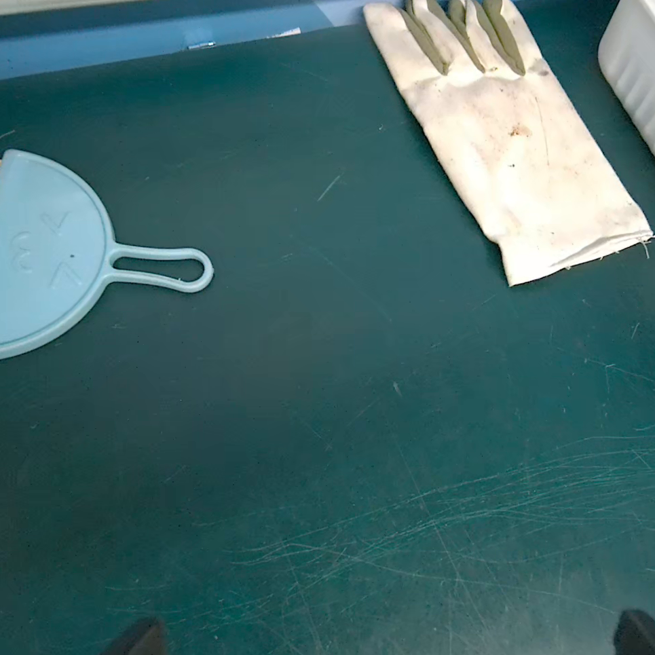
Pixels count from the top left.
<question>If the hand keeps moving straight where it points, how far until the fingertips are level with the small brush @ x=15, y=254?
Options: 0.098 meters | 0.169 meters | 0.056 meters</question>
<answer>0.169 meters</answer>
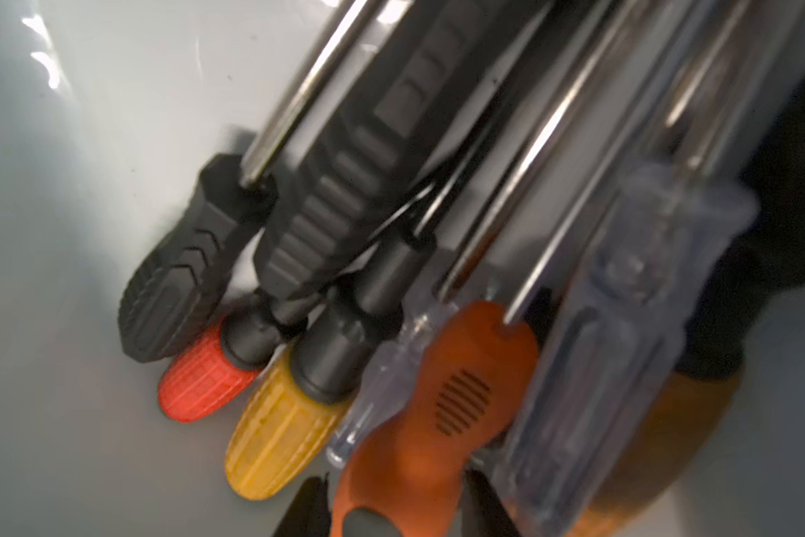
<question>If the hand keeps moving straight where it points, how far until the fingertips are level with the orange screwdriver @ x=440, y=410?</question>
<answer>0.013 meters</answer>
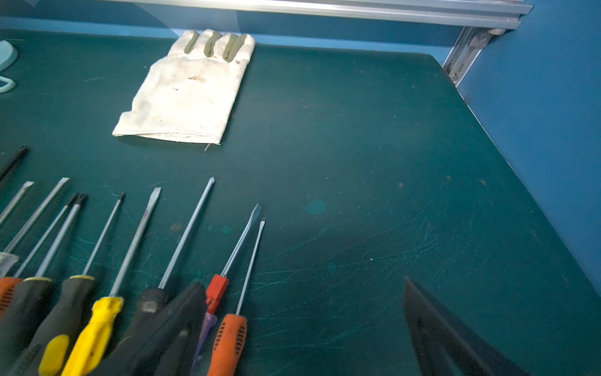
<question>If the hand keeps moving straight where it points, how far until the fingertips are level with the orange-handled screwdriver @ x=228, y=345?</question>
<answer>0.015 meters</answer>
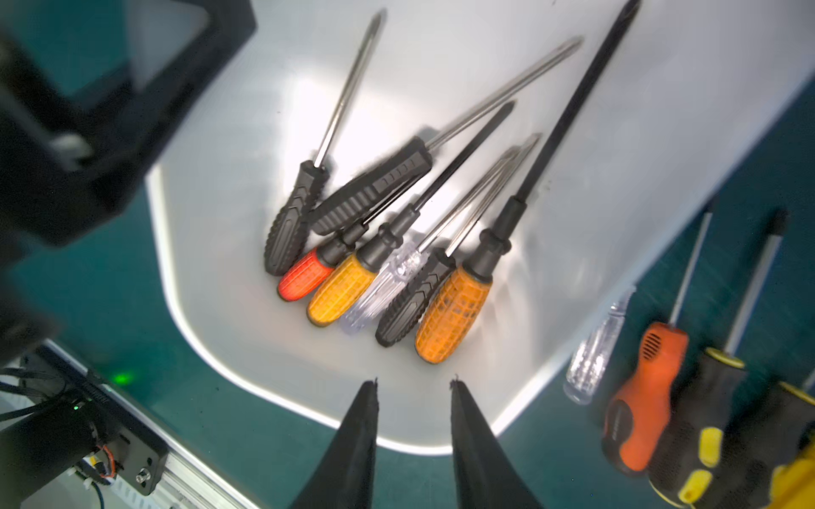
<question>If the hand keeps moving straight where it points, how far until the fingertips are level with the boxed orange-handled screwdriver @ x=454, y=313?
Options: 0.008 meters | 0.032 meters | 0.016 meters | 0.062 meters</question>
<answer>0.062 meters</answer>
